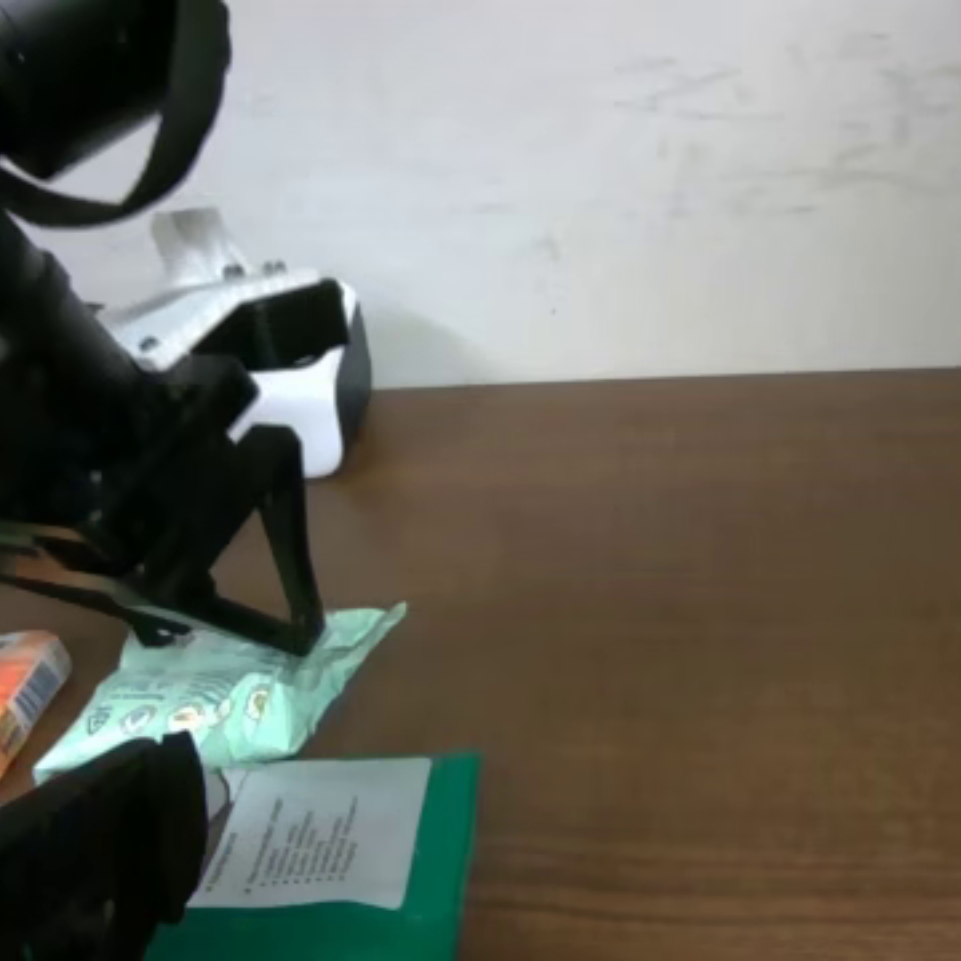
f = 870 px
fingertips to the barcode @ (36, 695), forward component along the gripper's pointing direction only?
about 21.2 cm
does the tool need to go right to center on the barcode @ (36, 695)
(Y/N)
N
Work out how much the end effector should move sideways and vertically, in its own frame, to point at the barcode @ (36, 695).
left: 23.7 cm / down: 15.8 cm
